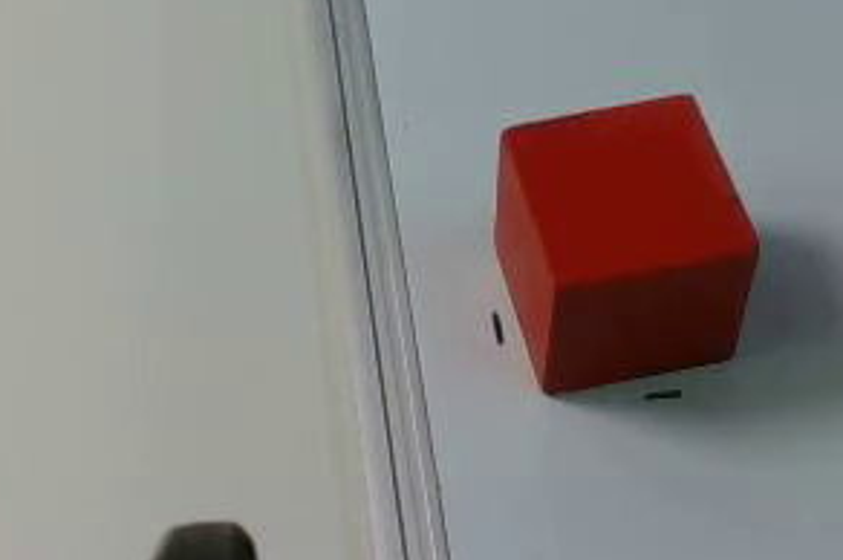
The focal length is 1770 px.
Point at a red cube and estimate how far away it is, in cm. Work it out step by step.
Pixel: (627, 238)
Opposite edges: (602, 109), (651, 373)
Size in pixels = sqrt((651 - 602)^2 + (373 - 109)^2) = 269 px
True size: about 6.6 cm
Distance = focal length * true size / size in pixels = 1770 * 6.6 / 269 = 43.4 cm
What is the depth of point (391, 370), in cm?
44.3
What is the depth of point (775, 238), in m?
0.469
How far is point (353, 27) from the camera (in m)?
0.524
